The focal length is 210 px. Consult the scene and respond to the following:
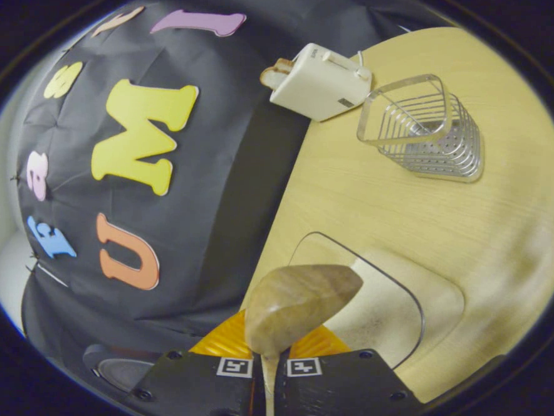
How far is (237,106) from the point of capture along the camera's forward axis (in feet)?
1.597

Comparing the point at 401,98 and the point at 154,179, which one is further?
the point at 154,179

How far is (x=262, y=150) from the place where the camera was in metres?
0.563

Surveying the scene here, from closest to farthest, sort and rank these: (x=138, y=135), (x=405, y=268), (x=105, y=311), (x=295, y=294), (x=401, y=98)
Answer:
(x=295, y=294) < (x=405, y=268) < (x=401, y=98) < (x=138, y=135) < (x=105, y=311)

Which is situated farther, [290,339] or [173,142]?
[173,142]

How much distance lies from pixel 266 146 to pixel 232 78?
0.249 meters

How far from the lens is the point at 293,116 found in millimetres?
548

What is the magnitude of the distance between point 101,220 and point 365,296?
76.4cm

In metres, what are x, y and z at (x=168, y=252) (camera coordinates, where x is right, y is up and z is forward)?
(-0.356, -0.157, 0.596)

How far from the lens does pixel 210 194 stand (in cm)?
56.6

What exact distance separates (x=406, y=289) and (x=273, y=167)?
19.66 inches

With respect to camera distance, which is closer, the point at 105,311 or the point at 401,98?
the point at 401,98

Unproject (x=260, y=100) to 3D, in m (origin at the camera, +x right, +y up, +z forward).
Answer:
(-0.040, 0.336, 0.495)

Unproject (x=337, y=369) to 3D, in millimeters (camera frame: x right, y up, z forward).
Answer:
(26, -70, 54)

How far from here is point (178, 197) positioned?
0.547 meters

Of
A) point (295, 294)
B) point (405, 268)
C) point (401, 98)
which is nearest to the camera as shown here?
point (295, 294)

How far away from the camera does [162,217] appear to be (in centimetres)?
55.5

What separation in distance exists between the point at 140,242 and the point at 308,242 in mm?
530

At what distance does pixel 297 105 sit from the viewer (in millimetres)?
444

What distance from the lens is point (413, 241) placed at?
21.9 centimetres

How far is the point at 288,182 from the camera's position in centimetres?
63.8

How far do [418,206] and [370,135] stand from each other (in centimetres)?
20.2

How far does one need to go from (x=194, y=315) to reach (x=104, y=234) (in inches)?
21.23
